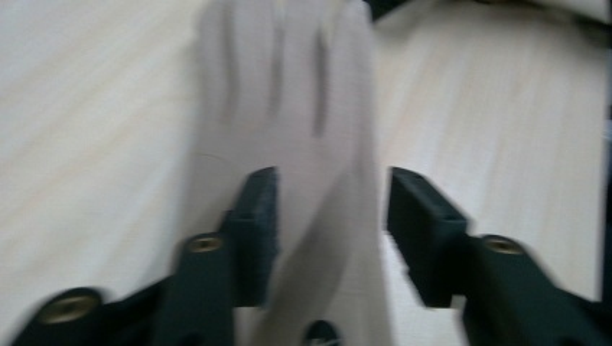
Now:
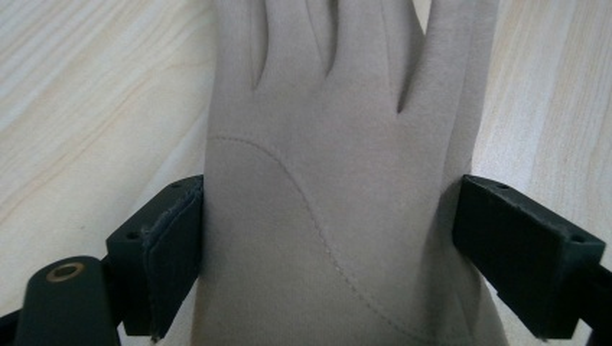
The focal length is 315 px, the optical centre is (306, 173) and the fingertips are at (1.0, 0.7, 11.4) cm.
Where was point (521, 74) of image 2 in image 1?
[421, 122]
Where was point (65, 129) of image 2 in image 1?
[85, 139]
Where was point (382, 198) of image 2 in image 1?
[306, 194]
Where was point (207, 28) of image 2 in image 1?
[196, 71]
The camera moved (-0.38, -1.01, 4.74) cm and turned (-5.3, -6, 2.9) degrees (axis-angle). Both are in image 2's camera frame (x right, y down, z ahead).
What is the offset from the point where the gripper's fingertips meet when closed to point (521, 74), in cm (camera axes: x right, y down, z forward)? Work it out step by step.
In image 1: (421, 122)
Lens distortion: small
With the camera's turn undone = (421, 122) rotated by (5.3, 6, -2.9) degrees = (459, 81)
Parallax in x = 459 - 521 = -62 px
Pixels from centre = 459 - 306 = 153 px
Depth = (focal length * move right - pixels from centre * move ahead) / parallax = (315 * (-0.38) - 153 * 4.74) / (-62) = (-119.7 - 725.22) / (-62) = -844.92 / (-62) = 13.6 cm
Right of the camera = (x - centre x) * depth / focal length = (521 - 306) * 13.6 / 315 = 9.3 cm
Down from the camera = (y - centre y) * depth / focal length = (74 - 173) * 13.6 / 315 = -4.3 cm
Offset = (right, down, depth) - fingertips = (9.3, -4.3, 13.6) - (1.0, 0.7, 11.4) = (8.3, -5.0, 2.2) cm
Between the fingers? no
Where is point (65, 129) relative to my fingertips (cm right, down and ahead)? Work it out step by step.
In image 1: (85, 139)
Lens distortion: small
With the camera's turn undone = (85, 139) rotated by (5.3, 6, -2.9) degrees = (127, 122)
Parallax in x = 127 - 65 = 62 px
Pixels from centre = 127 - 306 = -179 px
Depth = (focal length * move right - pixels from centre * move ahead) / parallax = (315 * (-0.38) - (-179) * 4.74) / 62 = (-119.7 - (-848.46)) / 62 = 728.76 / 62 = 11.8 cm
Right of the camera ~ -9.2 cm
Down from the camera ~ -1.7 cm
Offset = (right, down, depth) - fingertips = (-9.2, -1.7, 11.8) - (1.0, 0.7, 11.4) = (-10.2, -2.4, 0.4) cm
Between the fingers? no
